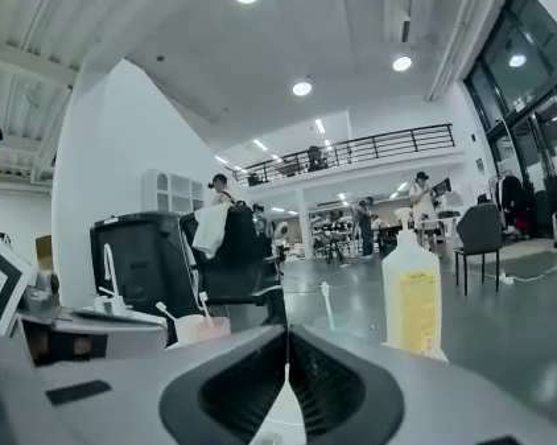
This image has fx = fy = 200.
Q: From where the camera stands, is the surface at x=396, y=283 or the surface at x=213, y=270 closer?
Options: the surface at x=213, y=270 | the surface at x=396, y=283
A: the surface at x=396, y=283
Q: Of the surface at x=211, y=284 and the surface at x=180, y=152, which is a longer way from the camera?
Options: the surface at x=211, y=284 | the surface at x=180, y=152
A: the surface at x=180, y=152
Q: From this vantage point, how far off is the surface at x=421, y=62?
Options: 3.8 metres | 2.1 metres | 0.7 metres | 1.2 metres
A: 3.8 metres
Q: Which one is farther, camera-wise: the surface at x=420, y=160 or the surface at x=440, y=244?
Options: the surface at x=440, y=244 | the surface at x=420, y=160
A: the surface at x=420, y=160
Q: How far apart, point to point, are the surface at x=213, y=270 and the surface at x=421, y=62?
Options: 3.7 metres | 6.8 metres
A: 6.8 metres
